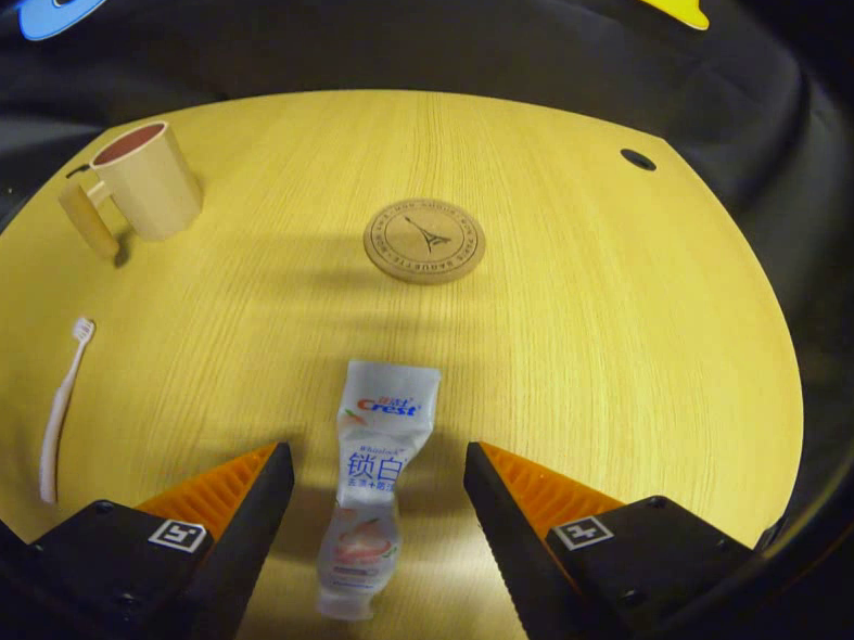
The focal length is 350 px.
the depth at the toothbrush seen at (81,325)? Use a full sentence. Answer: In camera coordinates, the toothbrush seen at (81,325) has a depth of 8.3 in.
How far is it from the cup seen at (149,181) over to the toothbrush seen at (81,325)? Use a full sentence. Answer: The distance of the cup seen at (149,181) from the toothbrush seen at (81,325) is about 5.6 in.
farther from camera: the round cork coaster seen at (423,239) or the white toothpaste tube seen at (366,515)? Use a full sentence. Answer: Out of the round cork coaster seen at (423,239) and the white toothpaste tube seen at (366,515), the one further from the camera is the round cork coaster.
